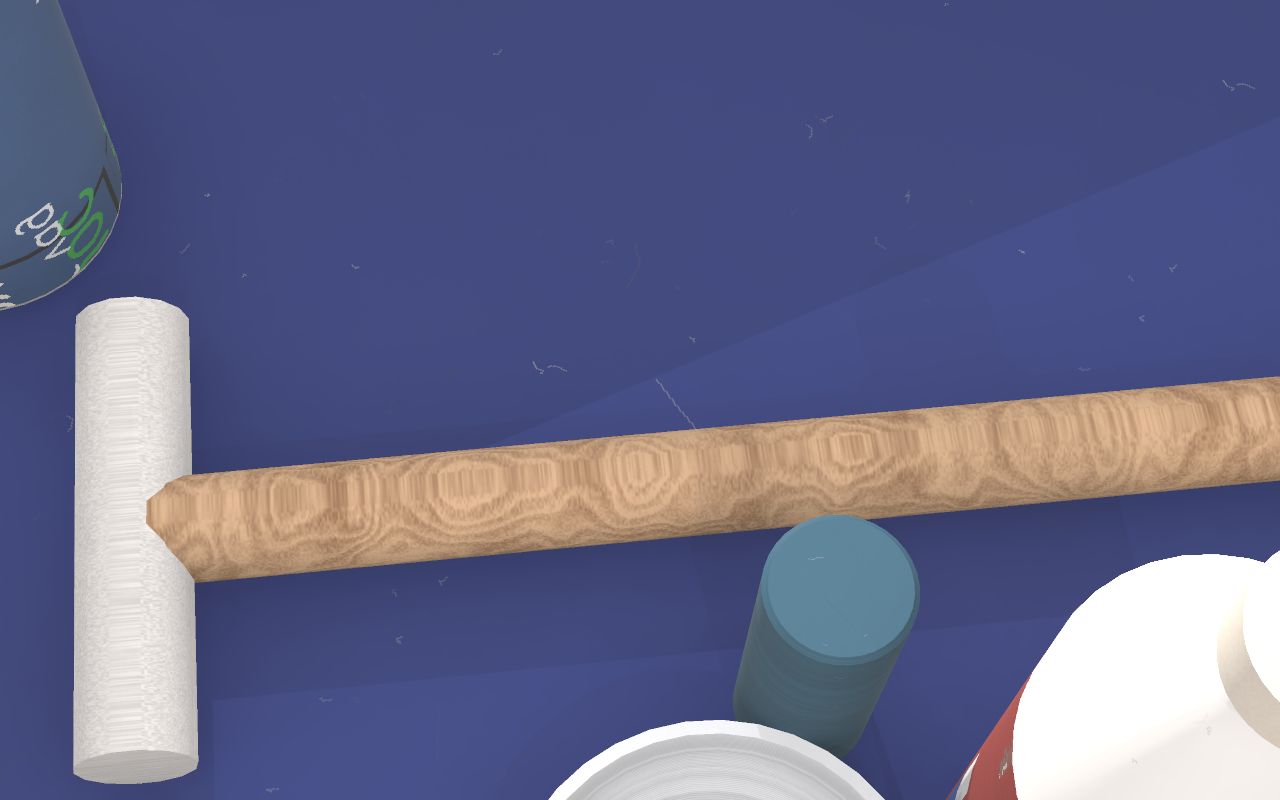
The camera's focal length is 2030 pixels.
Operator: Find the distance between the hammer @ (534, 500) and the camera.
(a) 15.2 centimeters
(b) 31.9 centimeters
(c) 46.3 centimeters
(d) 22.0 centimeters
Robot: c
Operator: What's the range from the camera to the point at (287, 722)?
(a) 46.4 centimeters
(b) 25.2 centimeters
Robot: a
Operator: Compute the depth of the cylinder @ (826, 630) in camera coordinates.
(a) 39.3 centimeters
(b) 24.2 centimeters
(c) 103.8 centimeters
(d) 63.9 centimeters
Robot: a
